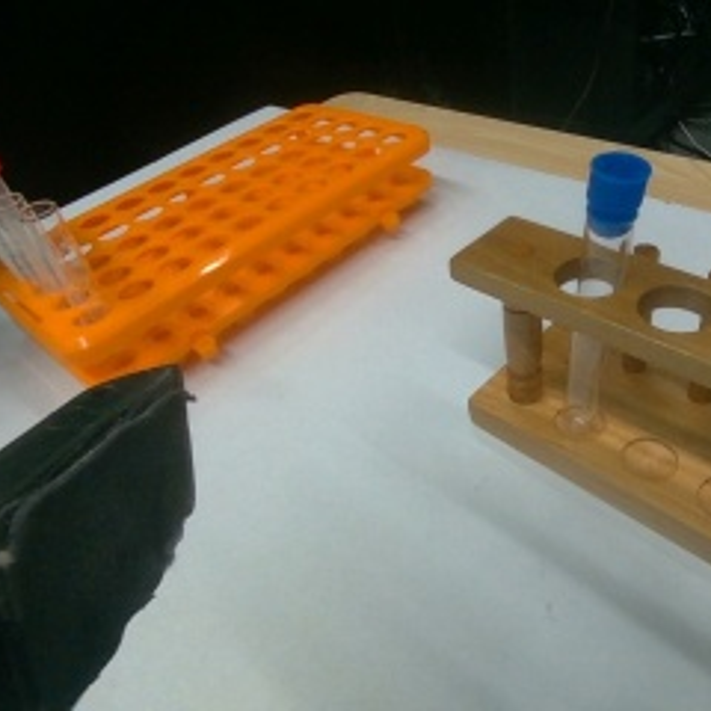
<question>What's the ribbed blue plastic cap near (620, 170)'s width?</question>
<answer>0.6in</answer>
